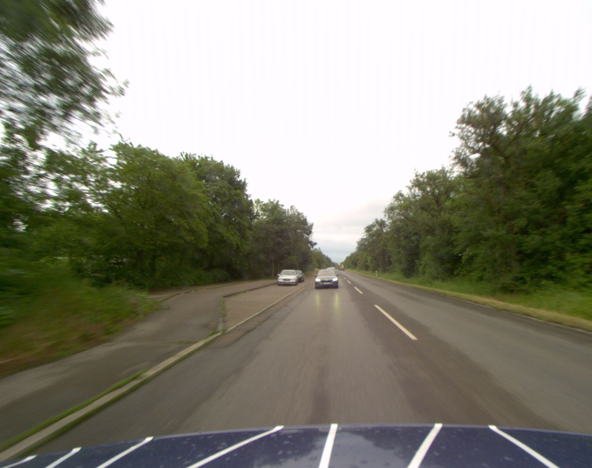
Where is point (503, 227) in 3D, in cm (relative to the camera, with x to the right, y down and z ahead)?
(1041, -37, 1435)

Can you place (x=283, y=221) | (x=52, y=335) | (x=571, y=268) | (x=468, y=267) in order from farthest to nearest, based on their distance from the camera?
(x=283, y=221) → (x=468, y=267) → (x=571, y=268) → (x=52, y=335)

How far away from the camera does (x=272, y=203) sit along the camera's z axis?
50307 mm

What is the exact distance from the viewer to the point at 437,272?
24064mm

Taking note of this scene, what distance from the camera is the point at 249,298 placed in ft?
55.1

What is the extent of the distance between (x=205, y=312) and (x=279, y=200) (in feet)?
132

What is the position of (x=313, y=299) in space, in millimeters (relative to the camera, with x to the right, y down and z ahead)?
(1019, 3511, 16297)

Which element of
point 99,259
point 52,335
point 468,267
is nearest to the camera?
point 52,335

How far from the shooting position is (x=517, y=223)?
13.1 m

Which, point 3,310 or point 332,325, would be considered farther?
point 332,325

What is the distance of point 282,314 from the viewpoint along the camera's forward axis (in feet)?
36.8

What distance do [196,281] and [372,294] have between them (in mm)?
22494

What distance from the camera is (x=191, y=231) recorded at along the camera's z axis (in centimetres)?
2645

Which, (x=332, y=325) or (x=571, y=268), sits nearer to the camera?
(x=332, y=325)

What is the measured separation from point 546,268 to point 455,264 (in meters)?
11.9

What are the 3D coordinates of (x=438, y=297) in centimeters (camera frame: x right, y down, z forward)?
(805, 353, 1619)

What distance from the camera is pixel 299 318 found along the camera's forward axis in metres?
10.1

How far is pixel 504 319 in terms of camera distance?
9.29 metres

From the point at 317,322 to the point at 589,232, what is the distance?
13.4m

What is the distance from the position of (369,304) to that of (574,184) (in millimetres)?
10781

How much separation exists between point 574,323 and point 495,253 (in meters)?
6.68

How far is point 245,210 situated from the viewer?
138ft

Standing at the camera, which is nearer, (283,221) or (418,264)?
(418,264)
